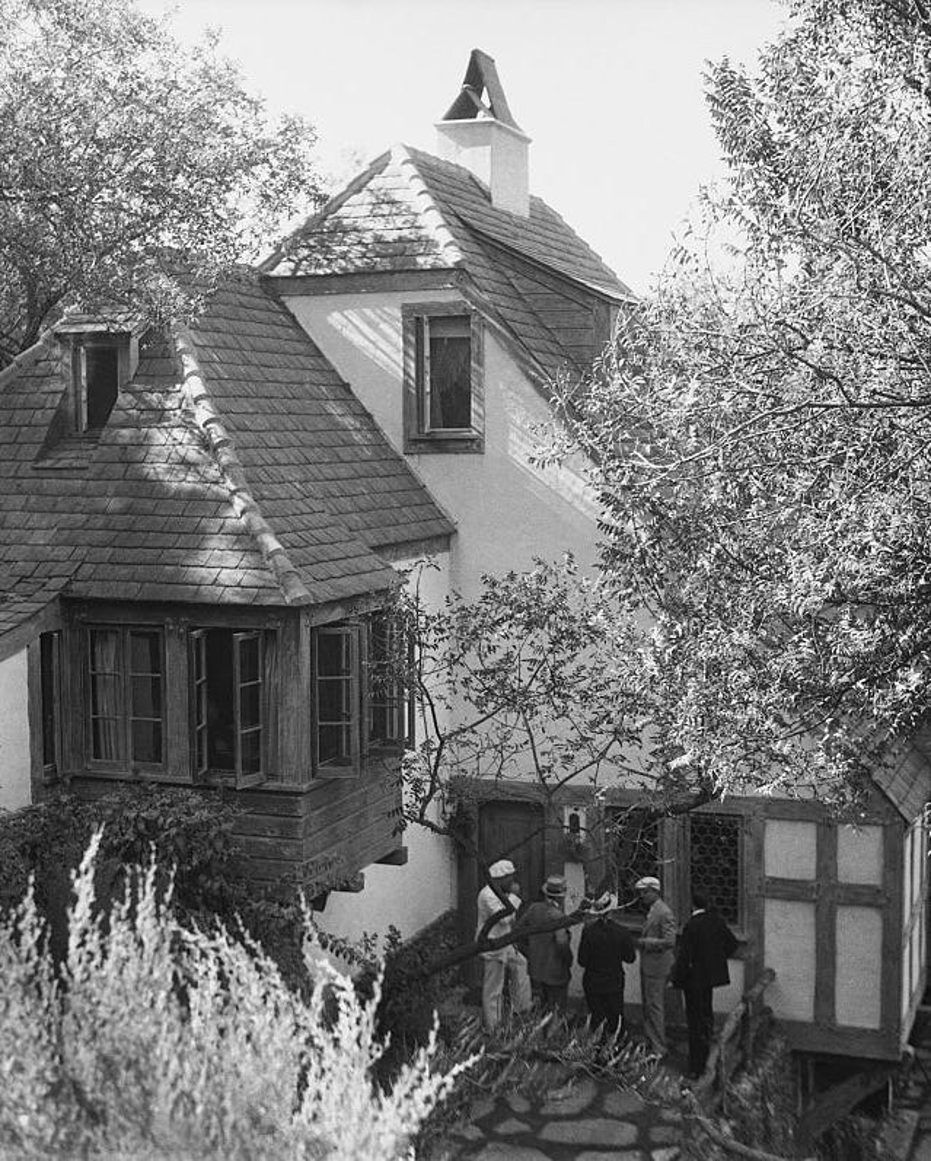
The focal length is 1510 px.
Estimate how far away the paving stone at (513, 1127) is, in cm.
1190.6
